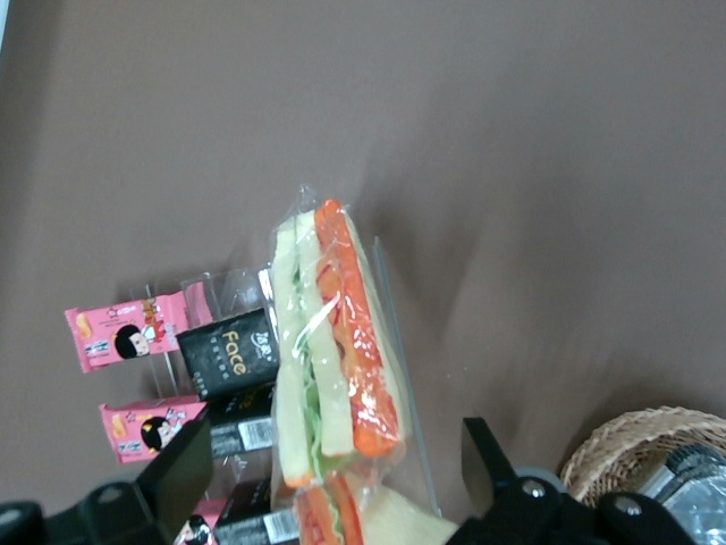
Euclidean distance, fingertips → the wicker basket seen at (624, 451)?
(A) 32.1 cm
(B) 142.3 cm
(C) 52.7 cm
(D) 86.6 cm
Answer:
(A)
